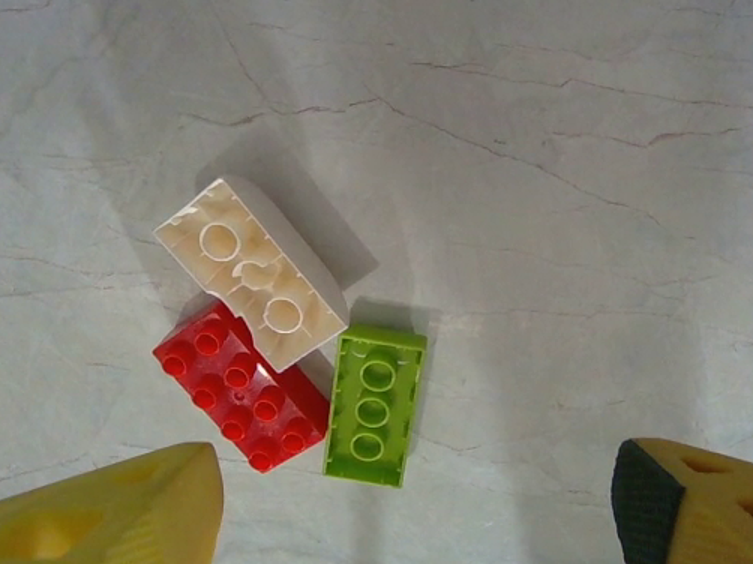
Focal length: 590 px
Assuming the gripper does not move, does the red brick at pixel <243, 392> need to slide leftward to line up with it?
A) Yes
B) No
B
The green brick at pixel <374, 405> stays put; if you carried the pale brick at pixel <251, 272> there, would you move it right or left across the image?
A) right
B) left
A
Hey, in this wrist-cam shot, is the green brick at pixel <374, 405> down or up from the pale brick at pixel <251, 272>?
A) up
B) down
B
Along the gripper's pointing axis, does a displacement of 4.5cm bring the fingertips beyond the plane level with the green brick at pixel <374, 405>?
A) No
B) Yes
A
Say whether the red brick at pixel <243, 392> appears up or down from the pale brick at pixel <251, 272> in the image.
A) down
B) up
A
